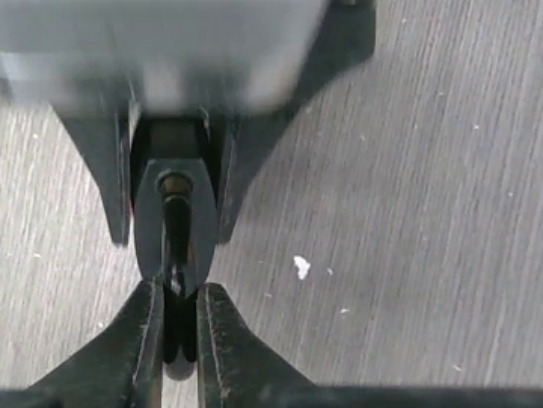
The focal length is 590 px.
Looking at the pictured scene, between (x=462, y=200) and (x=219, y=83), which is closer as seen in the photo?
(x=219, y=83)

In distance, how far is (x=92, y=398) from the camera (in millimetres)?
74

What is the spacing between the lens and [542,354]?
0.275 m

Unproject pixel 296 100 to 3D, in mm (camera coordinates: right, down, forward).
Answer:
(6, -27, 156)

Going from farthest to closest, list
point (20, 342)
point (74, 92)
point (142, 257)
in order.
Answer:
1. point (20, 342)
2. point (142, 257)
3. point (74, 92)

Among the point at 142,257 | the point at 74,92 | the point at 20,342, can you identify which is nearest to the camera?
the point at 74,92

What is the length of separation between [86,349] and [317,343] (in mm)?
188

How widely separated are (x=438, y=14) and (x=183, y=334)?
0.198 m

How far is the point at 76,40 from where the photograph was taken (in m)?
0.064

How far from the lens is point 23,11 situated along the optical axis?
0.058 metres

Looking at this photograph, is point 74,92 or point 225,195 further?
point 225,195

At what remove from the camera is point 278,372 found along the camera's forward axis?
3.48 inches

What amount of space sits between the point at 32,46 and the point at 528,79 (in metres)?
0.253

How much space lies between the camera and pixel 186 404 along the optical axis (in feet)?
0.883

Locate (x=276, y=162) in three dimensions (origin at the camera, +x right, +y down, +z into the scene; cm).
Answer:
(0.2, -1.8, 27.0)

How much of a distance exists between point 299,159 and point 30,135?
0.408ft

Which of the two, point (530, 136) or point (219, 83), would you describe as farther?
point (530, 136)

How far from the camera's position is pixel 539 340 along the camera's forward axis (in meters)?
0.275

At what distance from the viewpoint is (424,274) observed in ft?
0.895

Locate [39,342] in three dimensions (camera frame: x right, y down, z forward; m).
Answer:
(-0.109, 0.065, 0.266)

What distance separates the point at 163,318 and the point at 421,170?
175 millimetres

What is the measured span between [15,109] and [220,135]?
13.0 centimetres

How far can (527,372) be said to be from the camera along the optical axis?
27.5cm
